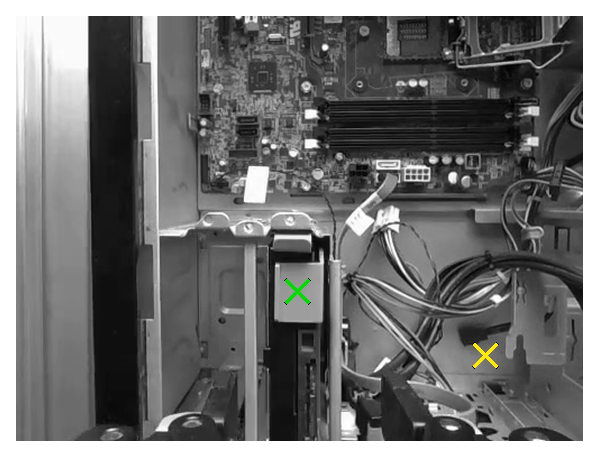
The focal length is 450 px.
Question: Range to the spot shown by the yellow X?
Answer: 353 millimeters

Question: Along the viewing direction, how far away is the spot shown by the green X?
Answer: 196 millimeters

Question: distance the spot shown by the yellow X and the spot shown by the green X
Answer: 226 millimeters

